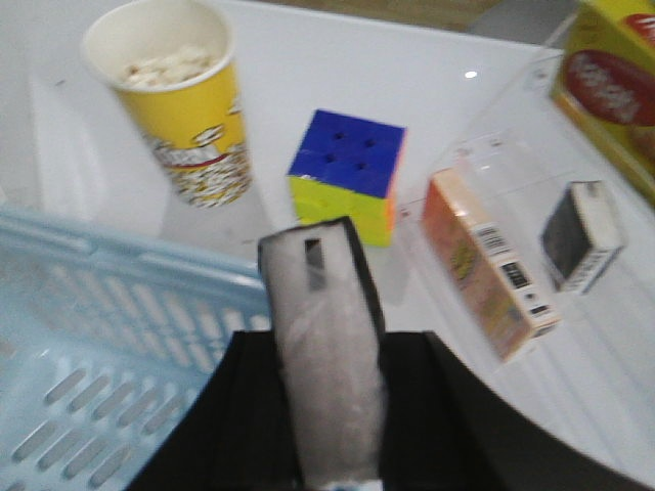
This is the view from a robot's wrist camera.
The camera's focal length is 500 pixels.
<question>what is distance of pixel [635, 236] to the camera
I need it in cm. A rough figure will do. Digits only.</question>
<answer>50</answer>
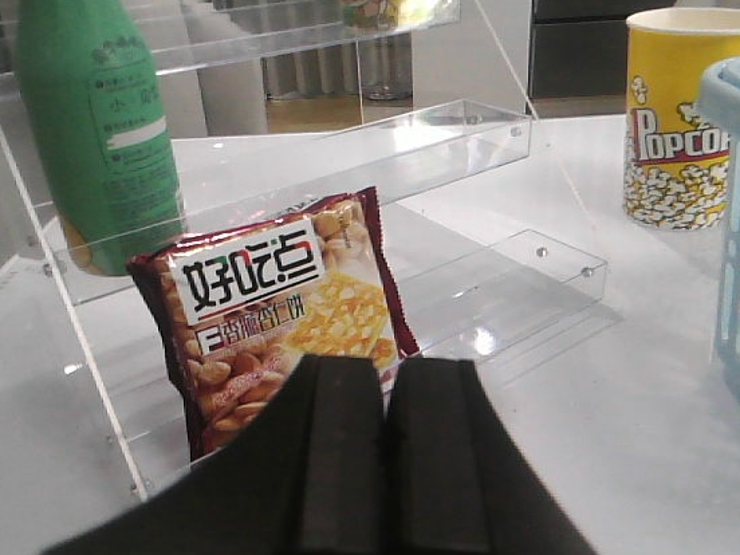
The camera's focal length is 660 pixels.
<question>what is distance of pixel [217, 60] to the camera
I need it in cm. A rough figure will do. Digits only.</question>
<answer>42</answer>
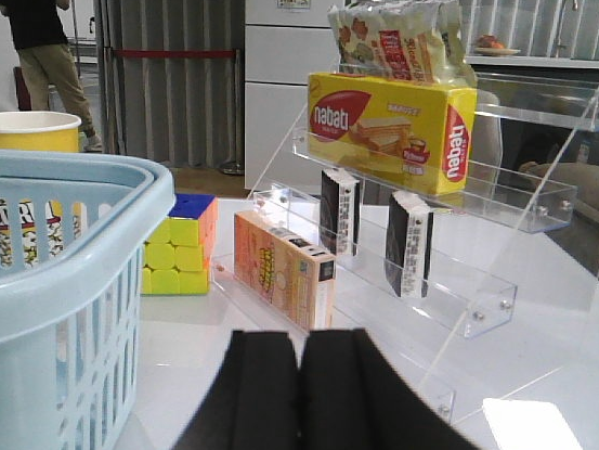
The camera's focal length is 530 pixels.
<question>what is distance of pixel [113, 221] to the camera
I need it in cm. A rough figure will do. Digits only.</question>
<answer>26</answer>
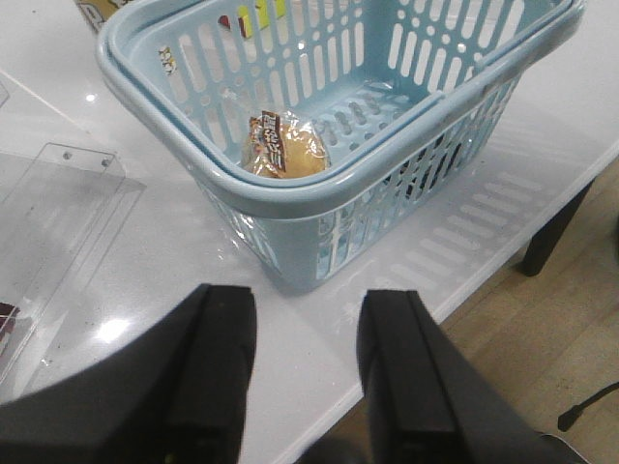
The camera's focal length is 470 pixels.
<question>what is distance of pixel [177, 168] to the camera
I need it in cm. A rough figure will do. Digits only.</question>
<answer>50</answer>
